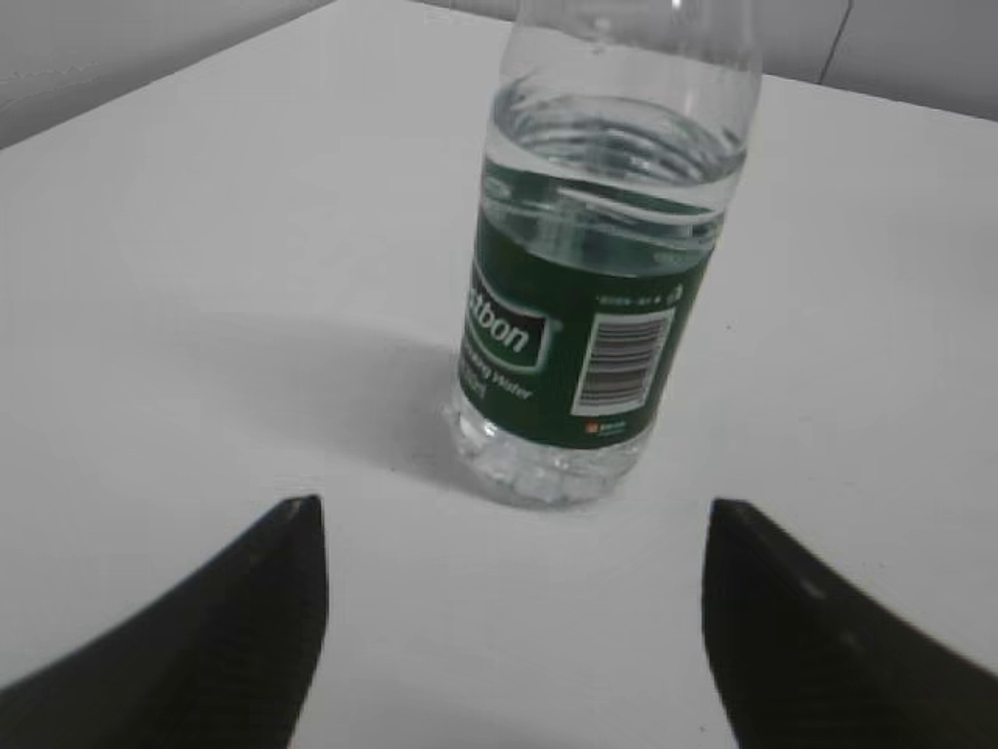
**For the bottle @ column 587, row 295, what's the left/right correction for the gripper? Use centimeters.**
right: 1.7

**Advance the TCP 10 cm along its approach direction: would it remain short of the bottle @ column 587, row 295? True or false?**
false

